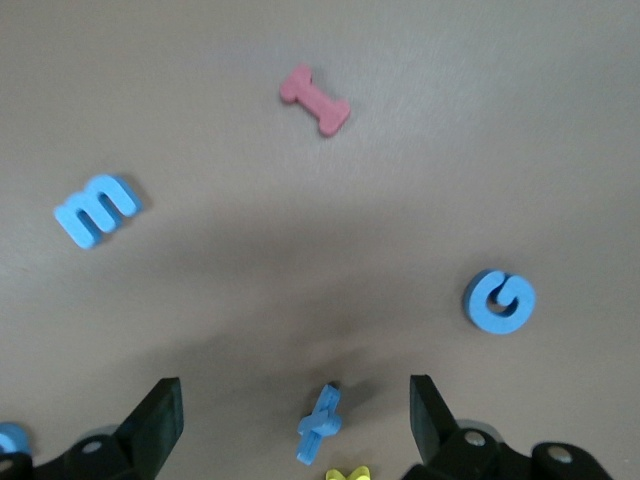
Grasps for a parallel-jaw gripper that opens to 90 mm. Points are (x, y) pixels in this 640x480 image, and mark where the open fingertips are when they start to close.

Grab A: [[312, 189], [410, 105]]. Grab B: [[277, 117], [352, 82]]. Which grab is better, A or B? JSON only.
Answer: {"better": "B", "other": "misses"}

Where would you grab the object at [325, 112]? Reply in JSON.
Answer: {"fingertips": [[266, 66], [363, 139]]}

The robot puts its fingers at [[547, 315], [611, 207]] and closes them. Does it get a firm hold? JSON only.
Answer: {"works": false, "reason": "misses"}

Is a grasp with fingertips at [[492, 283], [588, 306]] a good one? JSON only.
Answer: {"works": false, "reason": "finger_hits_object"}

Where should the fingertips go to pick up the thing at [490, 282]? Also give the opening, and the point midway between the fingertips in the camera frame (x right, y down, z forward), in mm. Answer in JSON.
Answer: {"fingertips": [[462, 339], [532, 257]], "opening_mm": 54, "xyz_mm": [87, 29, 193]}

